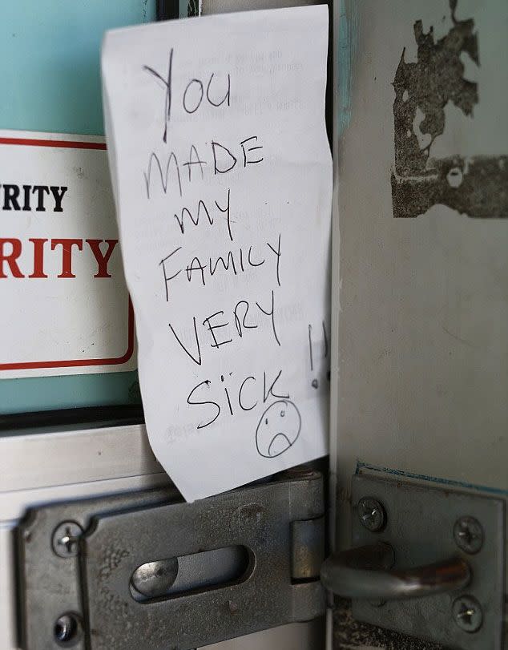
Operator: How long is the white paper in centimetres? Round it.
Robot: 20 centimeters
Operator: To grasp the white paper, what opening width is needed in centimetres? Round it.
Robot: 9 centimeters
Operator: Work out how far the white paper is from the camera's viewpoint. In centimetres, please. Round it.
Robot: 50 centimeters
